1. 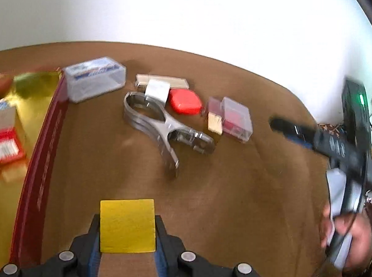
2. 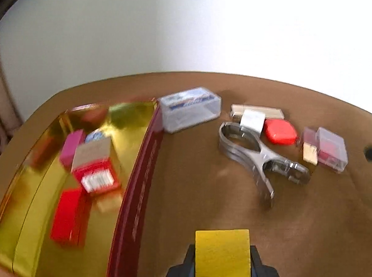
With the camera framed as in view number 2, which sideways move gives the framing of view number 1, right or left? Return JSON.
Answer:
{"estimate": "right"}
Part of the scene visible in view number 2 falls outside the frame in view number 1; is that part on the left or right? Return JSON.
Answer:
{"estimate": "left"}
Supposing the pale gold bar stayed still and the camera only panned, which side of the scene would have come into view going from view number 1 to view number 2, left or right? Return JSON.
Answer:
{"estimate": "left"}
